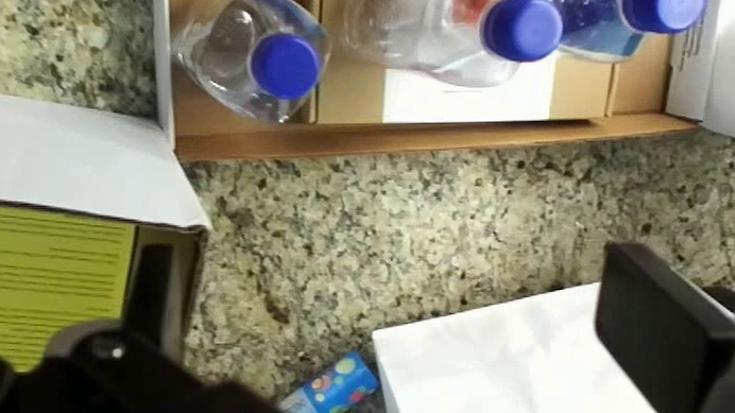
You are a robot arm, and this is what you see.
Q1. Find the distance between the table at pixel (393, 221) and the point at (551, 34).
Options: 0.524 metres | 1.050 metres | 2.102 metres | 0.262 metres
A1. 0.262 metres

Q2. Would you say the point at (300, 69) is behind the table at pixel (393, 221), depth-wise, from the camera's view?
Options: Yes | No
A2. No

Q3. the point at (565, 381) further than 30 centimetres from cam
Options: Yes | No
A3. Yes

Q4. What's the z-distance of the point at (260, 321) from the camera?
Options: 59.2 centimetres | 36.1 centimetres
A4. 59.2 centimetres

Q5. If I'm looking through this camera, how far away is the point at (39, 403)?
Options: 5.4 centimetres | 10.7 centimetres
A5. 10.7 centimetres

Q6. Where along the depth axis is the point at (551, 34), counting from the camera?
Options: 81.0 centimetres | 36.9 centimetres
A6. 36.9 centimetres

